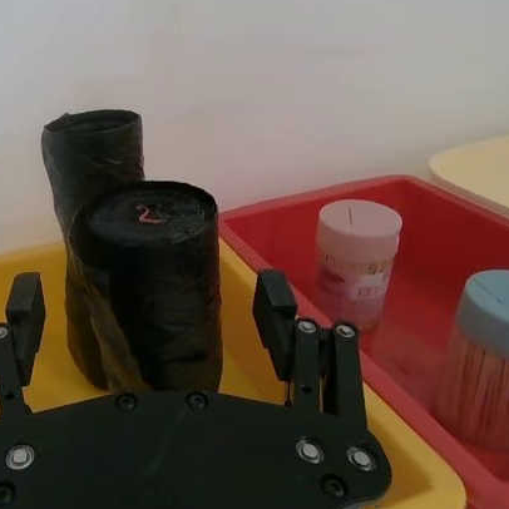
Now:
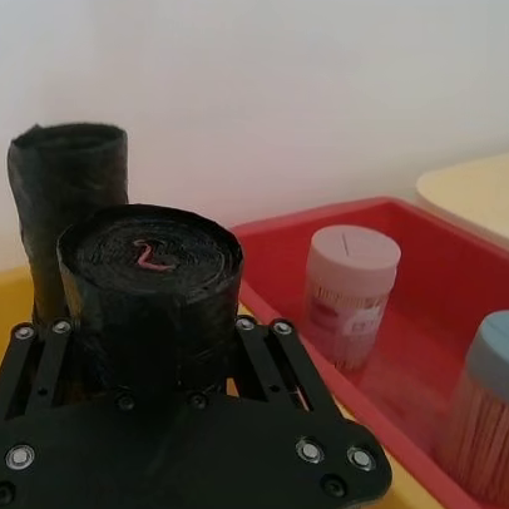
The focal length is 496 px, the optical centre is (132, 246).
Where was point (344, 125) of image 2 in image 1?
[357, 107]
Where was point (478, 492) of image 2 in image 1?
[468, 435]
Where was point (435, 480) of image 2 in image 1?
[408, 407]
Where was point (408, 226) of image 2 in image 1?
[419, 201]
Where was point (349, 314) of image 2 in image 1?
[354, 279]
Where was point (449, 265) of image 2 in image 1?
[457, 236]
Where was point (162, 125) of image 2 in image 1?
[180, 112]
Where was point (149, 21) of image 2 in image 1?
[166, 18]
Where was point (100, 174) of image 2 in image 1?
[119, 152]
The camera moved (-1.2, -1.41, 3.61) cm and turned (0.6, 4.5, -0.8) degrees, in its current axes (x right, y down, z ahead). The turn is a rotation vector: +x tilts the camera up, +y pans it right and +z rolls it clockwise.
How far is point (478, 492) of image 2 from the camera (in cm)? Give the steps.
Match in image 1: (468, 435)
Lens distortion: small
Without the rotation = (468, 435) rotated by (-0.6, -4.5, 0.8) degrees = (413, 436)
Disparity in x = 413 - 478 = -65 px
Pixels from centre = 413 - 132 = 281 px
Depth = (focal length * move right - pixels from centre * move ahead) / disparity = (496 * (-1.2) - 281 * 3.61) / (-65) = (-595.2 - 1014.41) / (-65) = -1609.61 / (-65) = 24.8 cm
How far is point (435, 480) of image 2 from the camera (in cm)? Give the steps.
Match in image 1: (408, 407)
Lens distortion: small
Without the rotation = (408, 407) rotated by (-0.6, -4.5, 0.8) degrees = (358, 410)
Disparity in x = 358 - 435 = -77 px
Pixels from centre = 358 - 132 = 226 px
Depth = (focal length * move right - pixels from centre * move ahead) / disparity = (496 * (-1.2) - 226 * 3.61) / (-77) = (-595.2 - 815.86) / (-77) = -1411.06 / (-77) = 18.3 cm
